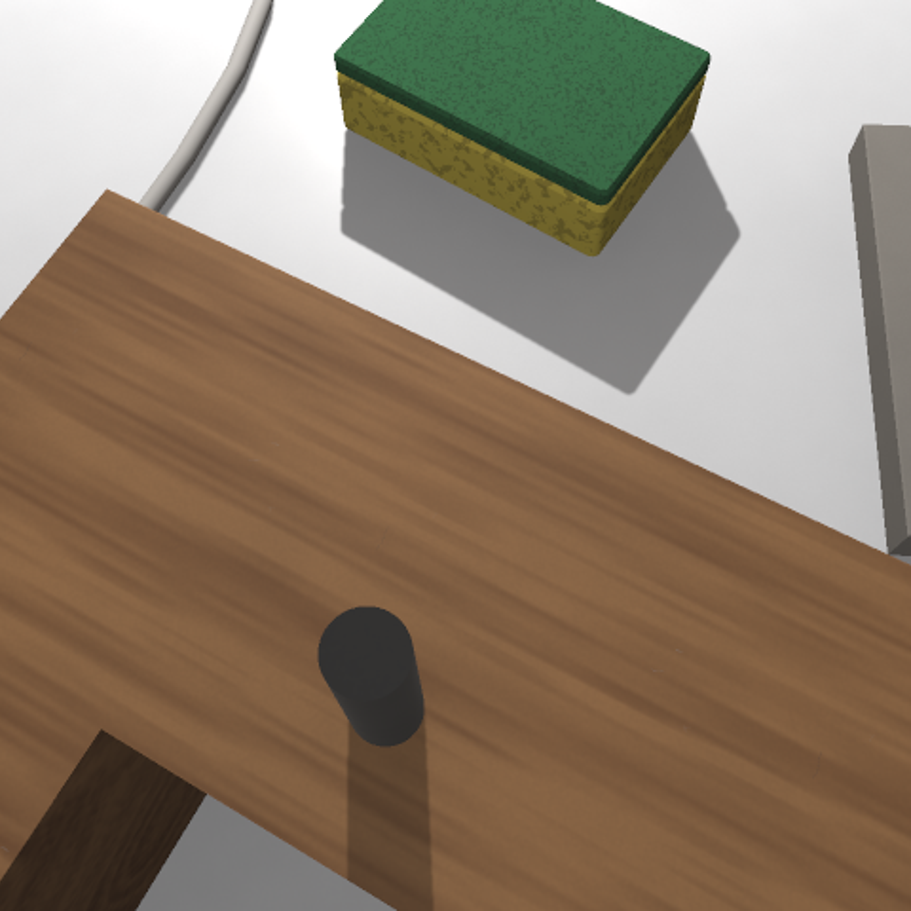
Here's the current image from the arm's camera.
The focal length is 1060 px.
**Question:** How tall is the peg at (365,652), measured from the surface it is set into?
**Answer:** 4 cm

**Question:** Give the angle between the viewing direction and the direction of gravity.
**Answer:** 24°

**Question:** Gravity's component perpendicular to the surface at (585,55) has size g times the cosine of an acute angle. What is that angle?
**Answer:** 0°

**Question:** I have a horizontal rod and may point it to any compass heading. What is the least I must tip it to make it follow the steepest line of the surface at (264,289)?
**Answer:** 0°

